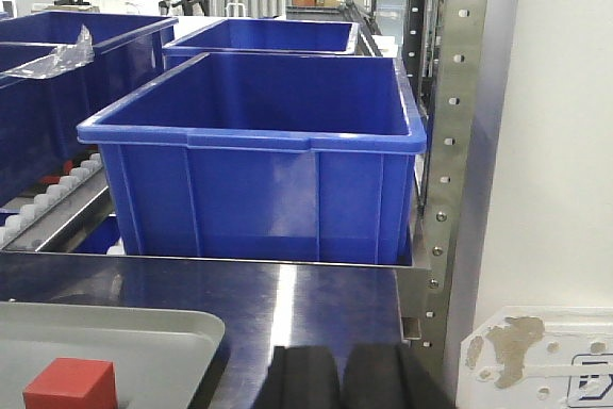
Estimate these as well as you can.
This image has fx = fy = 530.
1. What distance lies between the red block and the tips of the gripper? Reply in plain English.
Measured at the fingertips, my distance to the red block is 23.3 cm.
